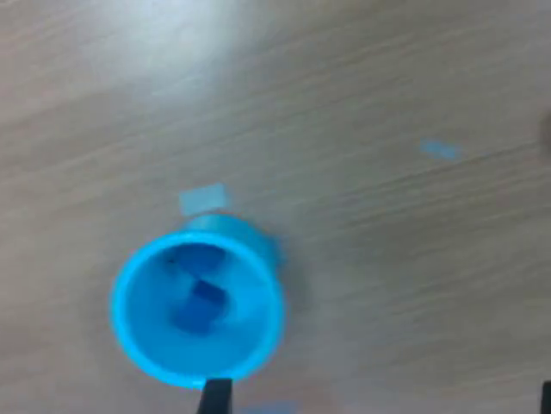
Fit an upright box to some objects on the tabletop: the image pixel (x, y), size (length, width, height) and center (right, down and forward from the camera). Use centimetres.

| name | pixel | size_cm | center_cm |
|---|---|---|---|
| blue plastic cup | [202, 301] | [10.1, 9.6, 7.5] | [-4.6, 5.3, 34.4] |

